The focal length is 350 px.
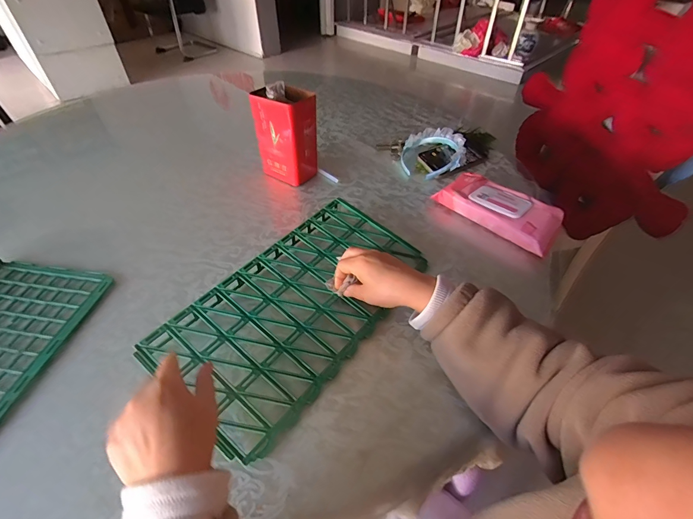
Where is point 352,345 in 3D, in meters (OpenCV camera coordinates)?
(0.008, 0.111, 0.451)

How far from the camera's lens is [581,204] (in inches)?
43.05

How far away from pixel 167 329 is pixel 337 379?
21.6cm

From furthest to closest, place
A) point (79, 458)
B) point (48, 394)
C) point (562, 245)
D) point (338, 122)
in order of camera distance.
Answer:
point (562, 245) > point (338, 122) > point (48, 394) > point (79, 458)

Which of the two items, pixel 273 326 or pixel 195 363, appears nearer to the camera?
pixel 195 363

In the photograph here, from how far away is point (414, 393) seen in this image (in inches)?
16.38

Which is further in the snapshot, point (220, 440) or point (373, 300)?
point (373, 300)

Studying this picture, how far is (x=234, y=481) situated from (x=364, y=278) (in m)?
0.25

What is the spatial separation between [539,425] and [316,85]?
3.196 ft

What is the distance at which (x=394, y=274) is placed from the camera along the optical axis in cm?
41.8

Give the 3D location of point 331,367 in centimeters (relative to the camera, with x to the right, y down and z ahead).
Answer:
(-1.8, 13.3, 42.8)

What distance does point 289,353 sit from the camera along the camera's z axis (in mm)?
429

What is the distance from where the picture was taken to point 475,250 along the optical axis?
1.936 ft

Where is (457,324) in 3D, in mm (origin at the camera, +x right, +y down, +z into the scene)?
(121, 71, 379)

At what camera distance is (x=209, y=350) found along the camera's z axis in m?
0.41

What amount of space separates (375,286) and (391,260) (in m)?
0.04

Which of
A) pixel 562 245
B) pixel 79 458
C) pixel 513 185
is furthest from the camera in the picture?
pixel 562 245

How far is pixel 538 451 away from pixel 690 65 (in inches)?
36.11

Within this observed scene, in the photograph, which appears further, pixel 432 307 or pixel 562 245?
pixel 562 245

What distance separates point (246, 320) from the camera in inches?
17.53

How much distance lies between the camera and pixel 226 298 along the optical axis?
46.0 centimetres

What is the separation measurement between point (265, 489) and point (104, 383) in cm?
22.7

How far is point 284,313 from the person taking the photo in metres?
0.46
